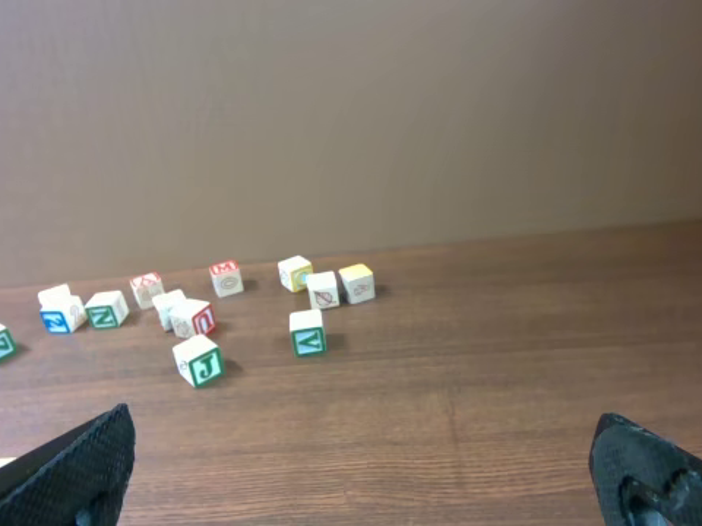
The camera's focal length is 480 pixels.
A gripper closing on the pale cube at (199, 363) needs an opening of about 3.7 centimeters.
